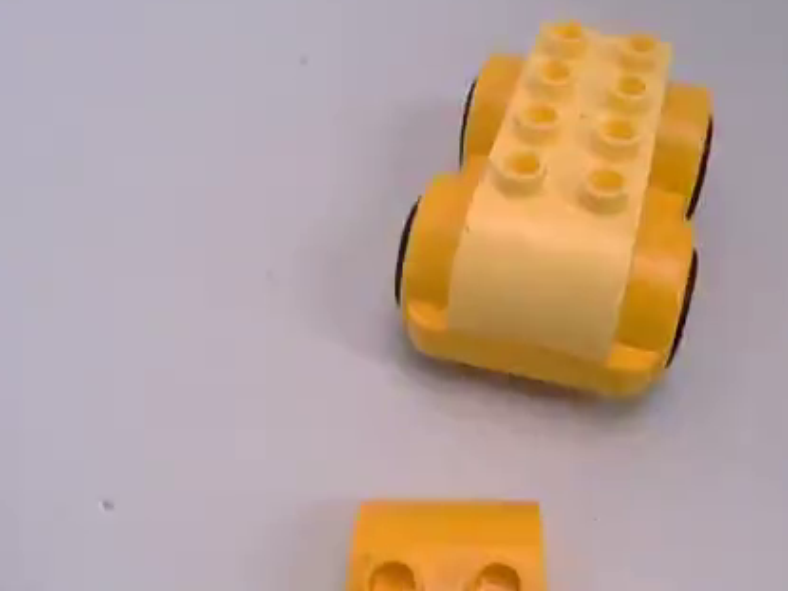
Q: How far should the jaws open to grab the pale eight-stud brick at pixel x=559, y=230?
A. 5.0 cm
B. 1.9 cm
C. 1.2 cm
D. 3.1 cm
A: D
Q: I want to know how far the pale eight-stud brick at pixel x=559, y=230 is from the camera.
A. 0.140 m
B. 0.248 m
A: A
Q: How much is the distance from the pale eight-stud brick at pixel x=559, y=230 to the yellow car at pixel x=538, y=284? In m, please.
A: 0.011 m.
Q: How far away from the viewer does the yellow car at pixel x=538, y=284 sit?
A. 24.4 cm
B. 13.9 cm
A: B
